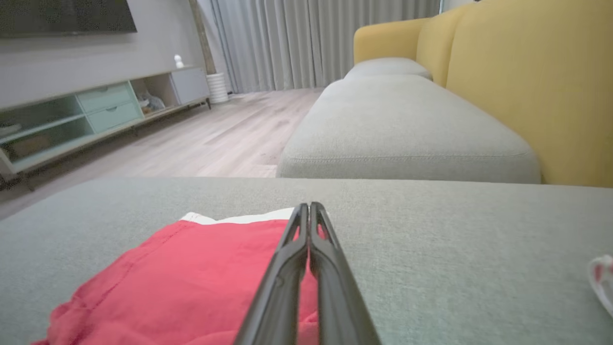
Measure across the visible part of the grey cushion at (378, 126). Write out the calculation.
Real span ≈ 50.8 cm
Endpoints: (299, 125), (511, 130)
Span in pixels = √((511 - 299)² + (130 - 125)²) = 212 px
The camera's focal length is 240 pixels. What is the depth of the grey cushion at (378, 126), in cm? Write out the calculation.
Depth = focal length · real span / span in pixels = 240 · 50.8 / 212 = 57.5 cm
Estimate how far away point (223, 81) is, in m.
3.112
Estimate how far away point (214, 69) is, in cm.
313.1
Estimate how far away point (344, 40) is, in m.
3.120
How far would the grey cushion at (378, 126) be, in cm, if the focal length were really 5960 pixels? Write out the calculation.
Depth = focal length · real span / span in pixels = 5960 · 50.8 / 212 = 1428.2 cm
